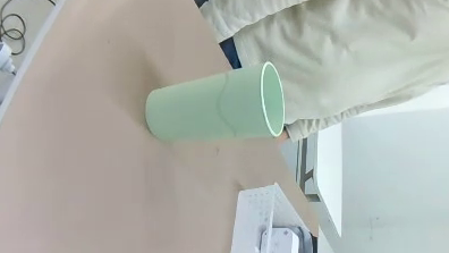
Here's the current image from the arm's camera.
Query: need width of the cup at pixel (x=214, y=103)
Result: 7.5 centimetres
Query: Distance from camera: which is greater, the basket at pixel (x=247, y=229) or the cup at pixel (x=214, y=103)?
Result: the basket
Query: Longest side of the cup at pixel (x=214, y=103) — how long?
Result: 17.4 centimetres
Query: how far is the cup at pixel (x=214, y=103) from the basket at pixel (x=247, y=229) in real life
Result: 32.4 centimetres
